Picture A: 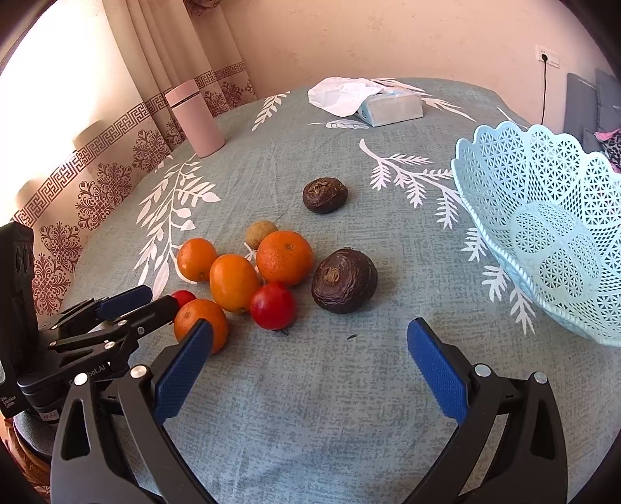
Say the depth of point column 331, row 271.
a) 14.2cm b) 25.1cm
a) 14.2cm
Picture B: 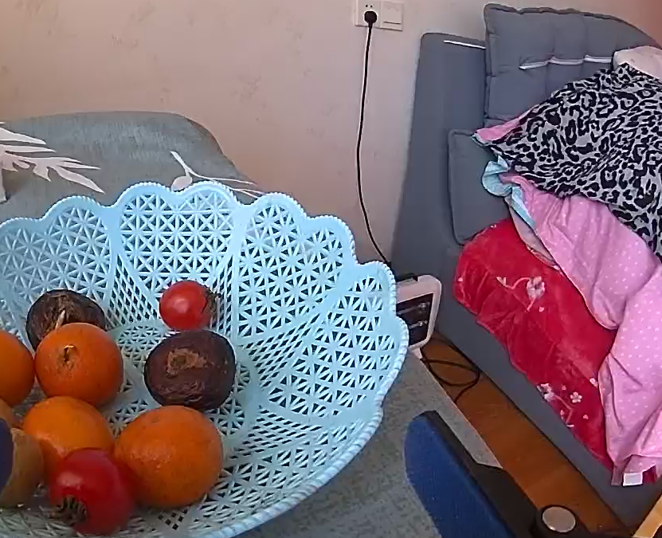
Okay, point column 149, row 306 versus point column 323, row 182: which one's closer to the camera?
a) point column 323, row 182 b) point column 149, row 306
b) point column 149, row 306
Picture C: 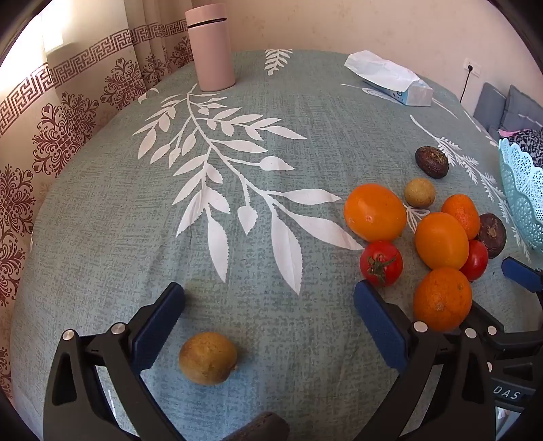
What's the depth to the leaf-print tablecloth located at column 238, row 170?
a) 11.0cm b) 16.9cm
b) 16.9cm
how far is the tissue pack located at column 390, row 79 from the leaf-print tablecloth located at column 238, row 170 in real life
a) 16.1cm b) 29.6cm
b) 29.6cm
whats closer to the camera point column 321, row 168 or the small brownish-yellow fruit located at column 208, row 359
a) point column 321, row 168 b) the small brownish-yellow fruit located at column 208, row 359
b) the small brownish-yellow fruit located at column 208, row 359
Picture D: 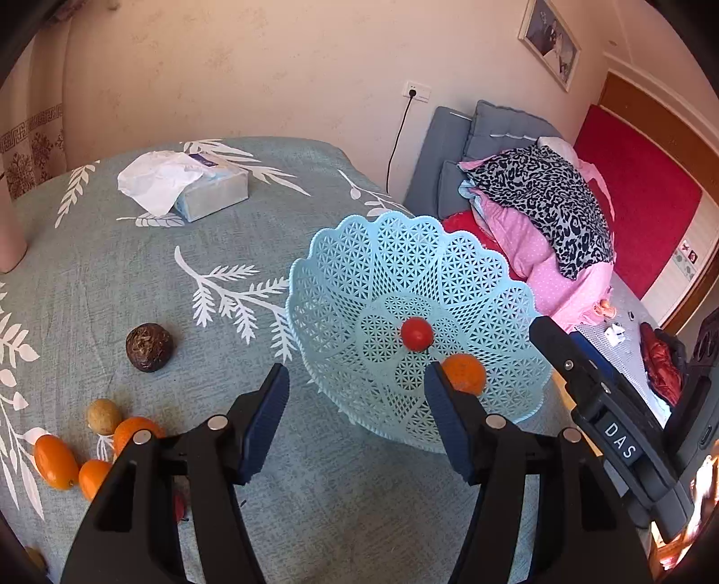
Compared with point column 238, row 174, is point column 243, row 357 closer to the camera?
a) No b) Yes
b) Yes
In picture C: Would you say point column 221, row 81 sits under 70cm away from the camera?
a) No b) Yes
b) Yes
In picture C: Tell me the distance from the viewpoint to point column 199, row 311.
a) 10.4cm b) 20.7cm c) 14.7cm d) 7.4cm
a) 10.4cm
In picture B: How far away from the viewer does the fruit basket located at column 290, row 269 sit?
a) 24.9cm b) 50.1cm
a) 24.9cm
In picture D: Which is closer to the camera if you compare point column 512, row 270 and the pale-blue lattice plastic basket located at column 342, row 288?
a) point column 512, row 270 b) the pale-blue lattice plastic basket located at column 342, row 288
b) the pale-blue lattice plastic basket located at column 342, row 288
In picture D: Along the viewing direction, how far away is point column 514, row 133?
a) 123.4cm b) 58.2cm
a) 123.4cm
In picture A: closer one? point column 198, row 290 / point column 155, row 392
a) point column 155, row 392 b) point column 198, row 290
a) point column 155, row 392
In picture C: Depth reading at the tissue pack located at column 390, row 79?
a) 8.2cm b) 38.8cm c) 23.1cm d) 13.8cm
c) 23.1cm
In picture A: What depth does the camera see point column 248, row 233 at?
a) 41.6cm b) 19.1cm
b) 19.1cm
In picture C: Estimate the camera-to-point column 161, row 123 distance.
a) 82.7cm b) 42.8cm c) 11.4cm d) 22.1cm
d) 22.1cm
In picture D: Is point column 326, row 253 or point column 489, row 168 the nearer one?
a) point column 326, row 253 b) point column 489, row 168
a) point column 326, row 253
